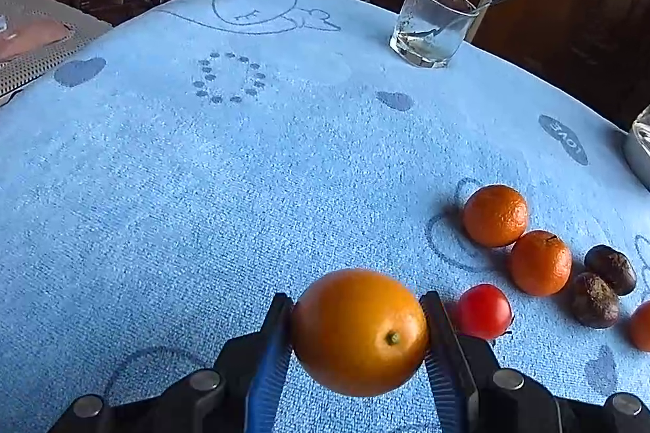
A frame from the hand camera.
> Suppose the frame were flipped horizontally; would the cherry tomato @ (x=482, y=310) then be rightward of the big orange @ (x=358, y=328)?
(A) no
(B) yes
A
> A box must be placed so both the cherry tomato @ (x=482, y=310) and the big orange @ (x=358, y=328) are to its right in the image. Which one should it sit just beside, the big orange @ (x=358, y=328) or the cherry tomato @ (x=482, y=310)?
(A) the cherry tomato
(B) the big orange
B
